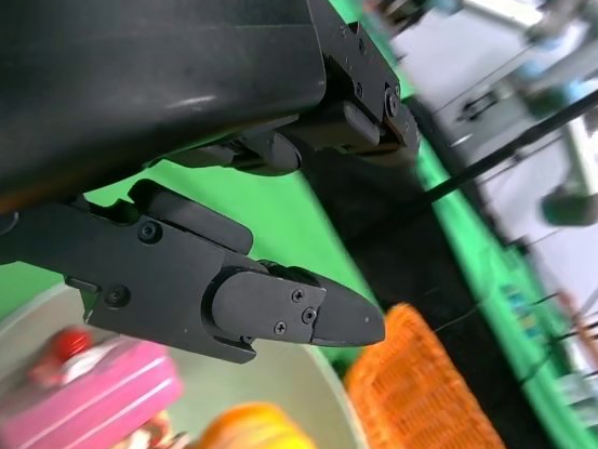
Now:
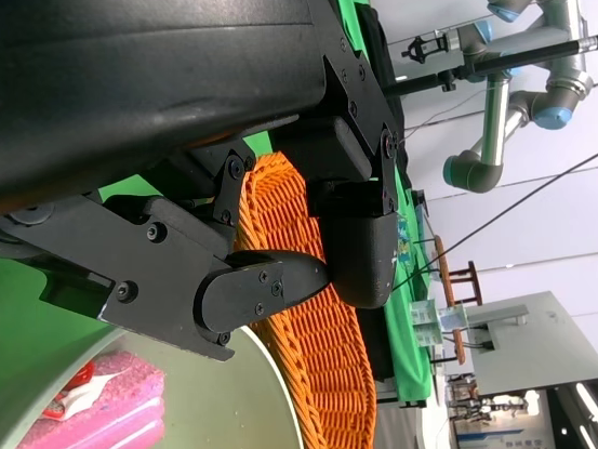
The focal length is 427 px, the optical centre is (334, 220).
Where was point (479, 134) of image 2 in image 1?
[565, 165]
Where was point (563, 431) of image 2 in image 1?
out of view
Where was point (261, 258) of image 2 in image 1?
on the gripper
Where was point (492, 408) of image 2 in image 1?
out of view
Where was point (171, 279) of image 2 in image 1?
on the gripper
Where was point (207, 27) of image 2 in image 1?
moved
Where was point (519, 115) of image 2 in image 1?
out of view
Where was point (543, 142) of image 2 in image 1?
out of view
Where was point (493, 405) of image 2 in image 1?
out of view
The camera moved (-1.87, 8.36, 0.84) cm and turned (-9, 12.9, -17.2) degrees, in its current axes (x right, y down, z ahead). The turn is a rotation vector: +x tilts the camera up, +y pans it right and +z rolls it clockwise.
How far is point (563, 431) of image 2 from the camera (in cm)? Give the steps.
Same point in image 1: out of view, so can't triangulate
Depth by eye ≈ 472.0 cm
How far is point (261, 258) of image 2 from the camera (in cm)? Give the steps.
Same point in image 1: it moves with the camera, so can't triangulate
Depth by eye ≈ 11.8 cm
